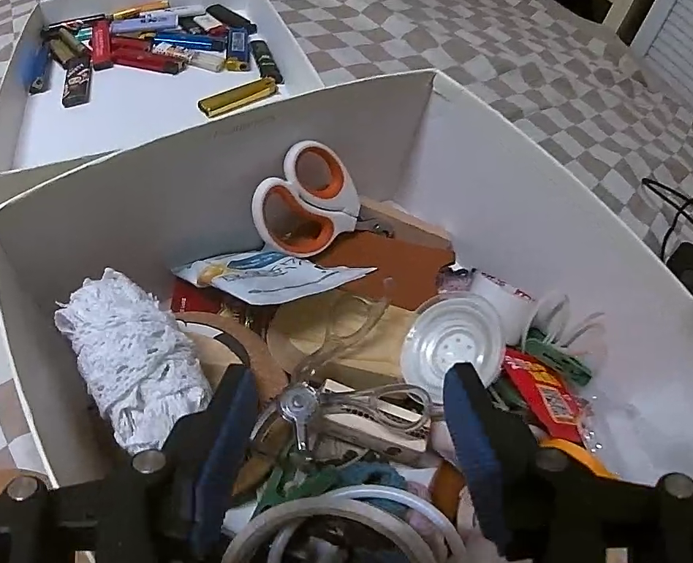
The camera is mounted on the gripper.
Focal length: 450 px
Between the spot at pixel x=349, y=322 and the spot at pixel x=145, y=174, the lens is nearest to the spot at pixel x=145, y=174.
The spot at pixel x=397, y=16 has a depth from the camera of 54.8 centimetres.
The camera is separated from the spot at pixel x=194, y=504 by 7.0 centimetres.
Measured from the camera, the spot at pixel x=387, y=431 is 19.7 centimetres away.
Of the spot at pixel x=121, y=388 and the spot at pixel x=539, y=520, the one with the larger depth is the spot at pixel x=121, y=388.
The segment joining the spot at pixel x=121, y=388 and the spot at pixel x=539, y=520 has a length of 13.8 centimetres.
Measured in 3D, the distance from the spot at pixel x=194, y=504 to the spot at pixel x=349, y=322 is 15.4 centimetres.
